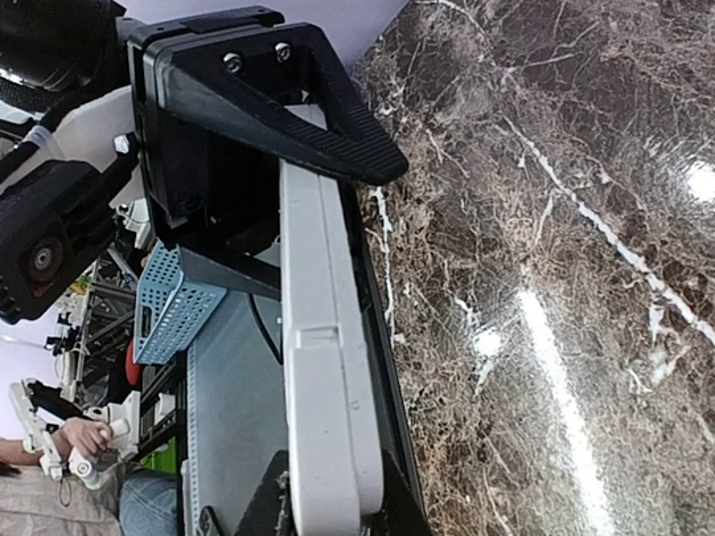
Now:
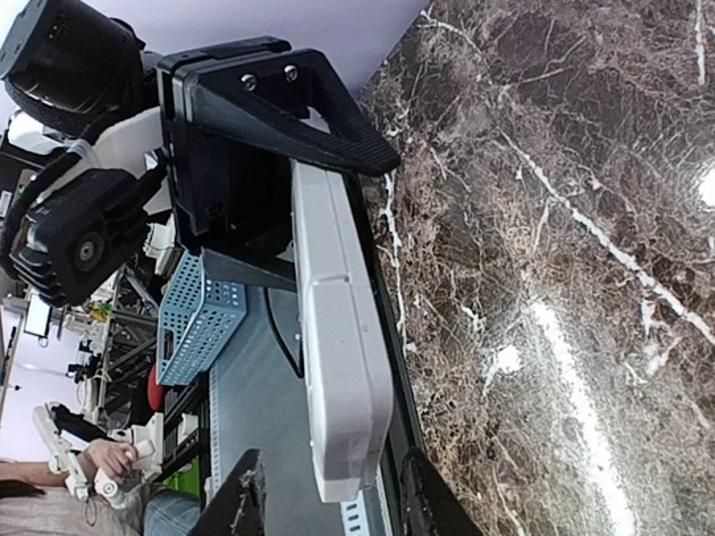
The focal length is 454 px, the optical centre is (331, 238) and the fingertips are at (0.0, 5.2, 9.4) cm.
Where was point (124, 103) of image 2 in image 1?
[96, 78]
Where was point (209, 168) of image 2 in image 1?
[185, 159]
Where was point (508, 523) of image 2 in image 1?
[497, 528]
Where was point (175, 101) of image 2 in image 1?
[146, 82]
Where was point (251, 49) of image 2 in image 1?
[238, 22]
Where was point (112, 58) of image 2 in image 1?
[85, 27]
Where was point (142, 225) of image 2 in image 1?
[108, 224]
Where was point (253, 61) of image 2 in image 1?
[238, 37]
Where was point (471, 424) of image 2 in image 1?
[461, 423]
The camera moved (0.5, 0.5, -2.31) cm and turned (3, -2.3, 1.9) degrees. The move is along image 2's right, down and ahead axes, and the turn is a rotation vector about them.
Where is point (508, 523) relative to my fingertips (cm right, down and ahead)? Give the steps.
In image 1: (497, 528)
Lens distortion: large, but it has little effect on this depth
Without the rotation = (497, 528) rotated by (-3, 2.3, -1.9) degrees = (535, 562)
Parallax in y = 562 - 523 = 39 px
Pixels from centre = 562 - 238 = 324 px
Depth = (focal length × move down - pixels from centre × move ahead) / parallax = (454 × 0.5 - 324 × (-2.31)) / 39 = (227 - (-748.44)) / 39 = 975.44 / 39 = 25.0 cm
Right of the camera ≈ 12.0 cm
Down from the camera ≈ 19.3 cm
Offset = (right, down, depth) - fingertips = (12.0, 19.3, 25.0) - (0.0, 5.2, 9.4) = (12.0, 14.1, 15.6) cm
Between the fingers? no
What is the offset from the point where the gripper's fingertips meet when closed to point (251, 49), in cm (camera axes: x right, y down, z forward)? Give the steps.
In image 1: (238, 22)
Lens distortion: too large to triangulate
Depth by eye ≈ 18.4 cm
Right of the camera ≈ -3.5 cm
Down from the camera ≈ -8.2 cm
Offset = (right, down, depth) - fingertips = (-3.5, -8.2, 18.4) - (0.0, 5.2, 9.4) = (-3.5, -13.4, 9.0) cm
Between the fingers? no
